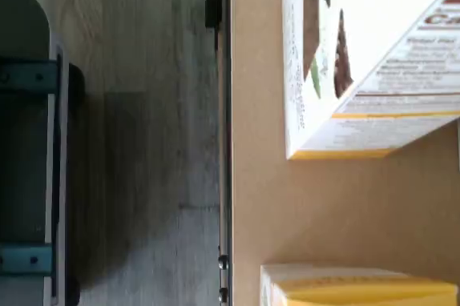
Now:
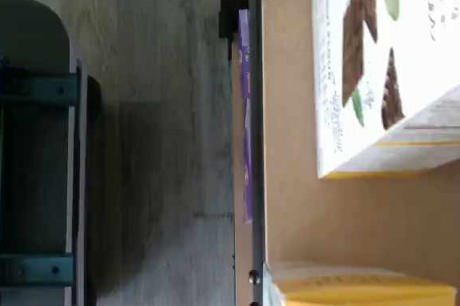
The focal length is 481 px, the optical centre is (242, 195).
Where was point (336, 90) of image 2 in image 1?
[299, 65]
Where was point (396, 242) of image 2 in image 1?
[365, 224]
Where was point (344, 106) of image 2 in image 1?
[305, 79]
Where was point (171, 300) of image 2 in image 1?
[156, 292]
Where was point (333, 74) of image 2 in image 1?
[296, 48]
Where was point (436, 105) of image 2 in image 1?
[381, 65]
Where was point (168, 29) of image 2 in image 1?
[154, 18]
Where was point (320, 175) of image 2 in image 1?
[287, 157]
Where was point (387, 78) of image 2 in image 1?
[338, 42]
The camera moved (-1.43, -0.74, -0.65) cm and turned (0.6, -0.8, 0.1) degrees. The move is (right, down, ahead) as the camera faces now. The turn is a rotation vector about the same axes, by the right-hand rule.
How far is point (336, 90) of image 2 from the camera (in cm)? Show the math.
Match in image 1: (299, 65)
Lens distortion: small
With the camera's turn undone = (299, 65) rotated by (-0.6, 0.8, -0.1) degrees = (305, 70)
Disparity in x = 305 − 336 = -31 px
Pixels from centre = 305 − 242 = 63 px
Depth = (focal length × move right − pixels from centre × move ahead) / disparity = (481 × (-1.43) − 63 × (-0.65)) / (-31) = (-687.83 − (-40.95)) / (-31) = -646.88 / (-31) = 20.9 cm
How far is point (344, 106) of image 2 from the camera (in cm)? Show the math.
Match in image 1: (305, 79)
Lens distortion: small
With the camera's turn undone = (305, 79) rotated by (-0.6, 0.8, -0.1) degrees = (311, 84)
Disparity in x = 311 − 344 = -33 px
Pixels from centre = 311 − 242 = 69 px
Depth = (focal length × move right − pixels from centre × move ahead) / disparity = (481 × (-1.43) − 69 × (-0.65)) / (-33) = (-687.83 − (-44.85)) / (-33) = -642.98 / (-33) = 19.5 cm
